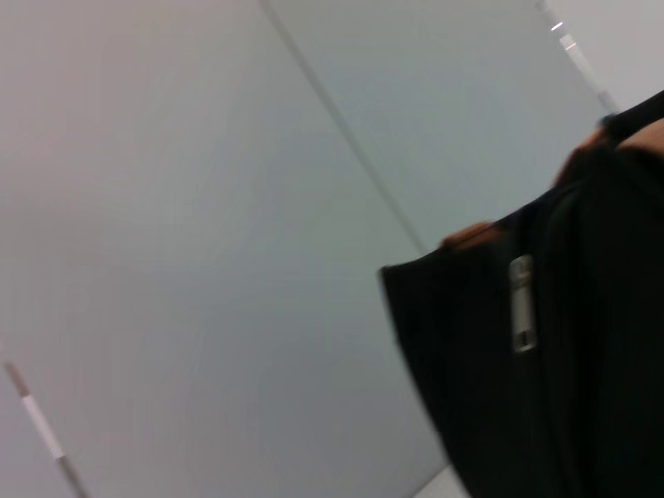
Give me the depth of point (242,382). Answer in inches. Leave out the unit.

21.6

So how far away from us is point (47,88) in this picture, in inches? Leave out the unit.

22.4

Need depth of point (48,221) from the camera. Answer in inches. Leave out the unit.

20.9

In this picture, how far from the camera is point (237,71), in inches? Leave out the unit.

25.7

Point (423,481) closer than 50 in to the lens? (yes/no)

yes

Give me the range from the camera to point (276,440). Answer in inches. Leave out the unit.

21.5

